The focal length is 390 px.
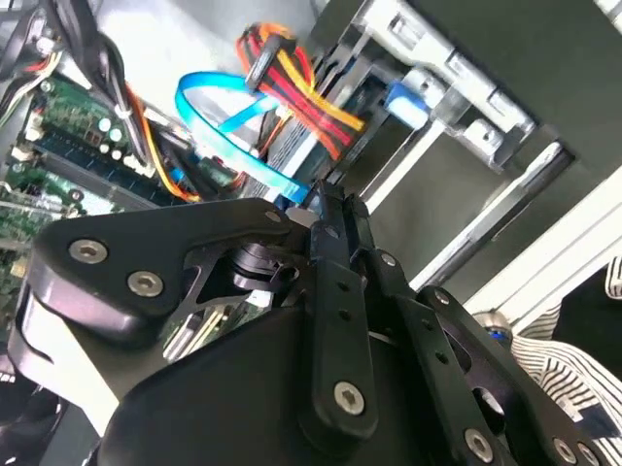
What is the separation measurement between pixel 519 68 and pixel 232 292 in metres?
0.121

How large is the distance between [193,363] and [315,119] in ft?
0.372

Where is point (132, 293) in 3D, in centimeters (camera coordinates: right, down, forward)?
(-3.1, 1.1, 6.7)

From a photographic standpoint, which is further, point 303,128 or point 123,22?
point 123,22

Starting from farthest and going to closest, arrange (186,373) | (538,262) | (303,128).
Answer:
1. (538,262)
2. (303,128)
3. (186,373)

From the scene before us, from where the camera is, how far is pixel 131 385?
6.4 centimetres

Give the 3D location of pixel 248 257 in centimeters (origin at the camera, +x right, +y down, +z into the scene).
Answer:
(-1.7, 0.7, 10.5)

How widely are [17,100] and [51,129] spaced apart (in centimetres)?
2.6

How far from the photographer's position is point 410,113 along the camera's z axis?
14.7 cm

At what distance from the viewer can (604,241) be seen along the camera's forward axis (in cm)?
40.1

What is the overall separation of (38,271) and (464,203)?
0.197m

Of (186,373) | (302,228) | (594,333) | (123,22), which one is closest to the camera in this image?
(186,373)

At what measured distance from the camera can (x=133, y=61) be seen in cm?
27.7

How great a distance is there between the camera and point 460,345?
106 millimetres

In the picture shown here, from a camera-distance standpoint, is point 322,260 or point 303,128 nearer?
point 322,260

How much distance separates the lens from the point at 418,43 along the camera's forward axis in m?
0.128

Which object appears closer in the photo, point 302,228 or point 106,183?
point 302,228

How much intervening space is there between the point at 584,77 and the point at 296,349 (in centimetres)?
13.9

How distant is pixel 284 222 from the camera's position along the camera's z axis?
0.368 ft

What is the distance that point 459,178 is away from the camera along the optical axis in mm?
225

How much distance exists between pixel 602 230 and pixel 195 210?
445 mm

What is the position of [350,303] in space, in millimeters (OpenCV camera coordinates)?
(9, 16, 87)

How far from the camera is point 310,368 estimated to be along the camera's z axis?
0.067 meters
